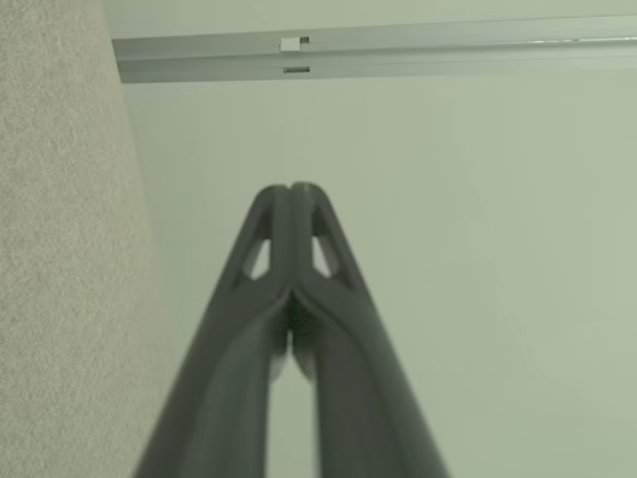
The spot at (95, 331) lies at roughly 35.8 cm from the camera.
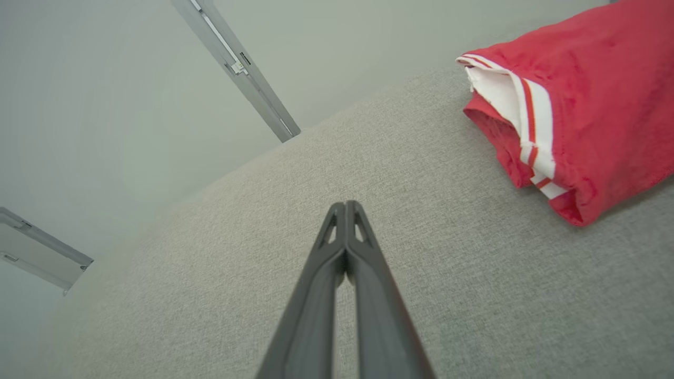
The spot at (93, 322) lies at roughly 35.2 cm from the camera.
